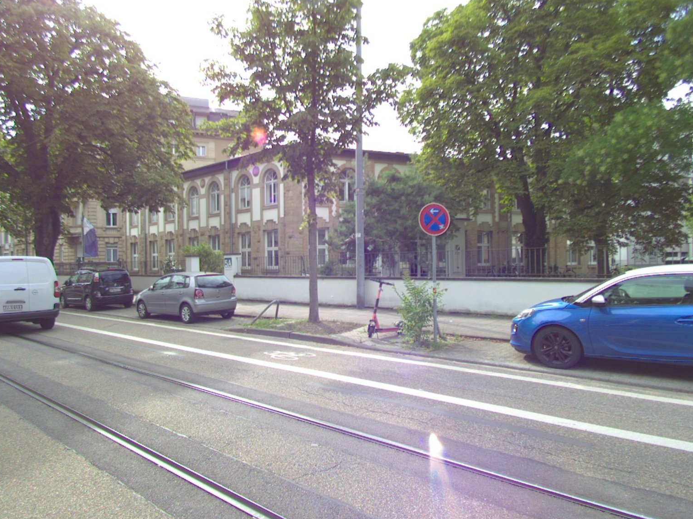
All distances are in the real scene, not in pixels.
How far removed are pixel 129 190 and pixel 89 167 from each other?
8.11ft

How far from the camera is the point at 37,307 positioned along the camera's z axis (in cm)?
930

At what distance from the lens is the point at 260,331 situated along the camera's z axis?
35.0 ft

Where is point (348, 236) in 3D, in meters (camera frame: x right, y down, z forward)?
(0.05, -0.93, 18.63)

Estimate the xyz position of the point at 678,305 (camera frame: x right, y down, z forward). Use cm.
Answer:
(421, 57, 618)

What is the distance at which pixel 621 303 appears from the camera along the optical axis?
21.8 feet

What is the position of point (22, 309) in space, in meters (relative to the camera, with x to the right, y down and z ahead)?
(-6.93, 1.04, 9.19)

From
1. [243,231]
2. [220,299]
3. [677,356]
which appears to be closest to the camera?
[677,356]

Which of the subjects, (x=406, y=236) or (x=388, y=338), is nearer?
(x=388, y=338)

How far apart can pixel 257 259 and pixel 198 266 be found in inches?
247

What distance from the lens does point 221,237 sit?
29130mm

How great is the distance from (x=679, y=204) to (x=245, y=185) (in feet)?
69.5

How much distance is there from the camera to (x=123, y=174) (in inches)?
912

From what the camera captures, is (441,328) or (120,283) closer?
(441,328)

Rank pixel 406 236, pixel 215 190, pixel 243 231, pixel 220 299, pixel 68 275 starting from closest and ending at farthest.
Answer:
pixel 68 275 → pixel 220 299 → pixel 406 236 → pixel 243 231 → pixel 215 190

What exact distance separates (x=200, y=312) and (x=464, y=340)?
23.6ft

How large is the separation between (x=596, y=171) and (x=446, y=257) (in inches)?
456

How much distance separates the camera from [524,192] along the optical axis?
1926 cm

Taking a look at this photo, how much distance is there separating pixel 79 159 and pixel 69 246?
30.3m

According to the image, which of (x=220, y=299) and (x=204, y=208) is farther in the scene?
(x=204, y=208)

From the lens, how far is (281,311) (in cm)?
1491

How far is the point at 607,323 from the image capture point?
6554 millimetres

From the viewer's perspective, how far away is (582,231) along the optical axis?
1822cm
